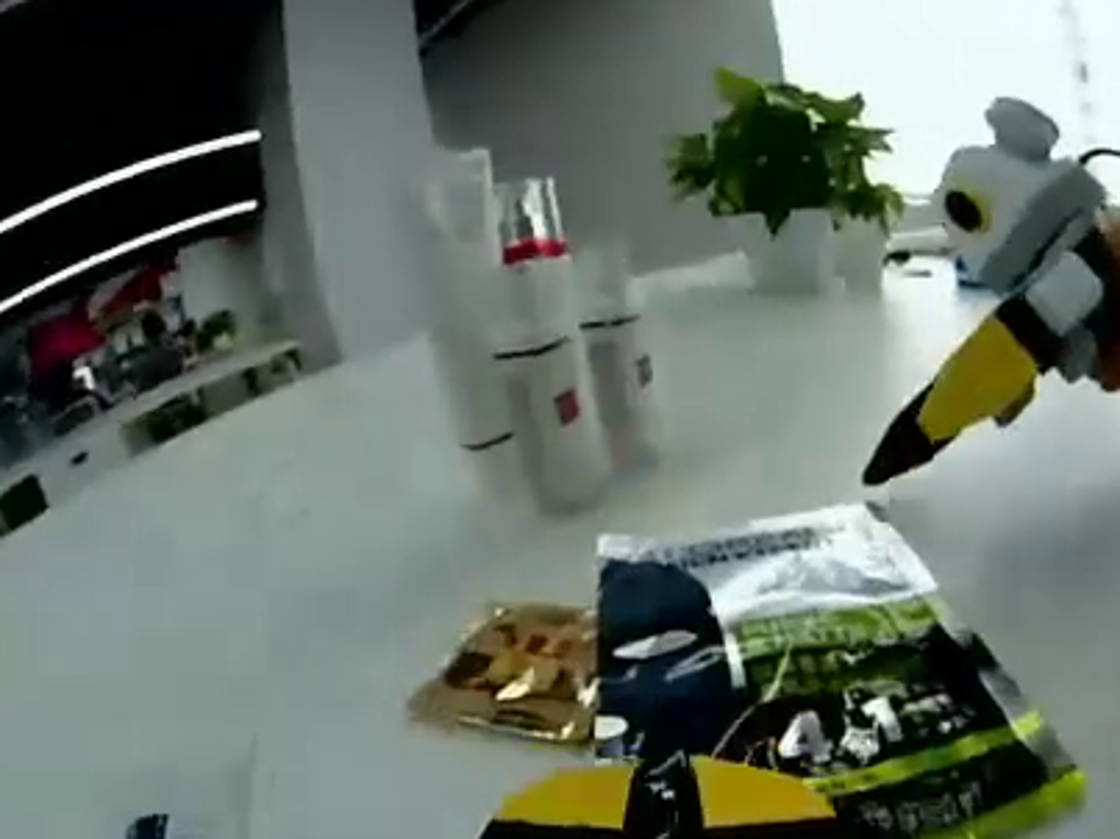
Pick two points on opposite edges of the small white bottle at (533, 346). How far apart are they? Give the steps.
True span ≈ 3.8 cm
Edge pixels: (495, 354), (577, 339)
Span in pixels = √((577 − 495)² + (354 − 339)²) = 83 px
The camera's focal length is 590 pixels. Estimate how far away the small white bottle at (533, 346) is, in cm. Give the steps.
Depth = focal length × true span / span in pixels = 590 × 3.8 / 83 = 27.0 cm
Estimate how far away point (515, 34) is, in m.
2.456
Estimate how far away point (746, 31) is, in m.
1.862
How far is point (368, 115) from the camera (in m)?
2.107
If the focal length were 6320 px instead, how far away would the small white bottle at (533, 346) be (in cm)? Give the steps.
Depth = focal length × true span / span in pixels = 6320 × 3.8 / 83 = 289.3 cm
